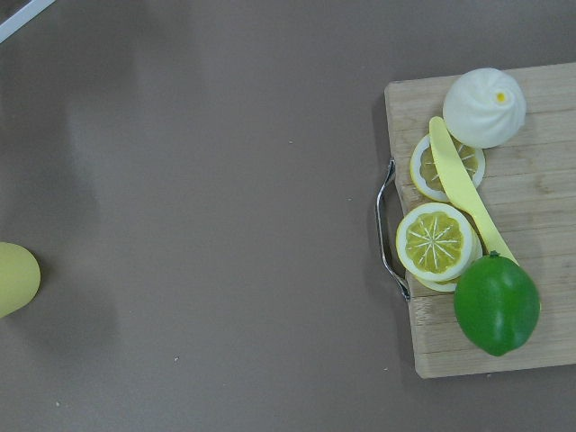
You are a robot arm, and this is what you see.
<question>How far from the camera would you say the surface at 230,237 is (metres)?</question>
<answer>Roughly 0.353 metres.</answer>
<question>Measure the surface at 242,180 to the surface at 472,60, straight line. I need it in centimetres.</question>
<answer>My estimate is 21.8 centimetres.</answer>
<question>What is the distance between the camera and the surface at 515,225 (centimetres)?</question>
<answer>Maybe 33.1 centimetres.</answer>
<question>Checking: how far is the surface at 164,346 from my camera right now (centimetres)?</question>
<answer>It's about 35.1 centimetres away.</answer>
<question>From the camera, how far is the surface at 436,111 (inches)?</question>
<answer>It's roughly 13.2 inches from the lens.</answer>
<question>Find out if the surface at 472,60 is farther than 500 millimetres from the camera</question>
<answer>no</answer>
